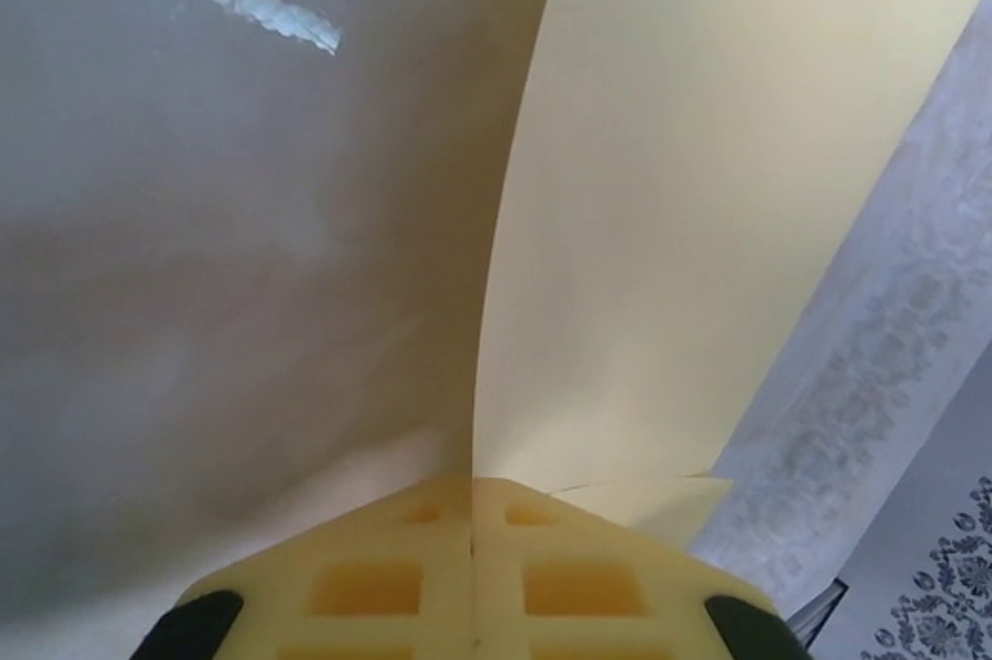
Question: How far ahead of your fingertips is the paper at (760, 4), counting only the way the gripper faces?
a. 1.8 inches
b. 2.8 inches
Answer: a

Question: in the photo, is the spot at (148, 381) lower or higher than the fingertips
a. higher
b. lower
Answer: a

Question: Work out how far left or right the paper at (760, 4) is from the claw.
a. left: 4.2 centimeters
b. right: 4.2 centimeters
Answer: b

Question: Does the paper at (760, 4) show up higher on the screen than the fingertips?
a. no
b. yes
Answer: b

